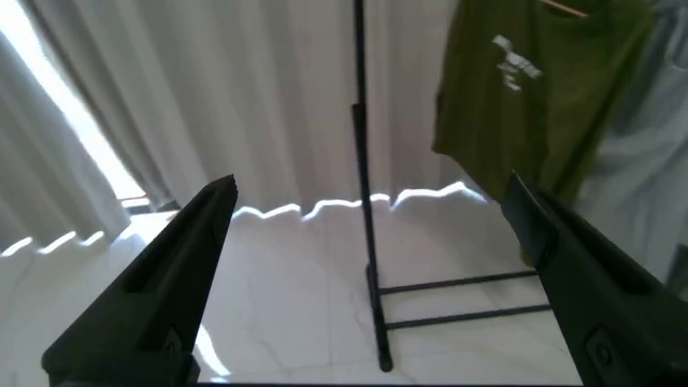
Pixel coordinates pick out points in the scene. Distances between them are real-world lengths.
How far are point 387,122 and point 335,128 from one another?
223mm

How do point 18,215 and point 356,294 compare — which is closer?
point 356,294

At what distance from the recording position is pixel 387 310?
1213 millimetres

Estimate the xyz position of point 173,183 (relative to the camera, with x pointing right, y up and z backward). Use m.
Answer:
(-0.782, 0.059, -1.612)

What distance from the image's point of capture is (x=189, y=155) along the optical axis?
1.522 meters

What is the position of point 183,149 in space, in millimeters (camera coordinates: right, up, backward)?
(-688, 199, -1504)

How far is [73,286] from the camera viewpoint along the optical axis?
1430 millimetres

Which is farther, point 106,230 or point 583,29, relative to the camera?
point 106,230

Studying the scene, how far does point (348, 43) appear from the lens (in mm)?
1302

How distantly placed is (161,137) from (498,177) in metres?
1.310

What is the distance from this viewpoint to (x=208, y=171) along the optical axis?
5.173ft

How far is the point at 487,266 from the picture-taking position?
1.316 meters

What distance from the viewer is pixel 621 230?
30.07 inches

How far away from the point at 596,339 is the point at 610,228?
826mm

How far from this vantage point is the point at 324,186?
1.698 meters

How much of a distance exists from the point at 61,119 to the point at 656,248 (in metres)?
1.912

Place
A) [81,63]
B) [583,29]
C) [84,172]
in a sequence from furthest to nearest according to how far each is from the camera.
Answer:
[84,172], [81,63], [583,29]

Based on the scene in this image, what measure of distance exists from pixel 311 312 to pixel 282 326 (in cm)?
10.9

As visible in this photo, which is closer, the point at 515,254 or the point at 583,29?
the point at 583,29

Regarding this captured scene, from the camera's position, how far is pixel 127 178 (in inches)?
62.27

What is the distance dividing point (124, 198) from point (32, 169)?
0.353 m

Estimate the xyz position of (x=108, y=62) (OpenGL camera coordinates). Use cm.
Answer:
(-85.3, 48.5, -125.4)

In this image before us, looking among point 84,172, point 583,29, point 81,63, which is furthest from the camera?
point 84,172
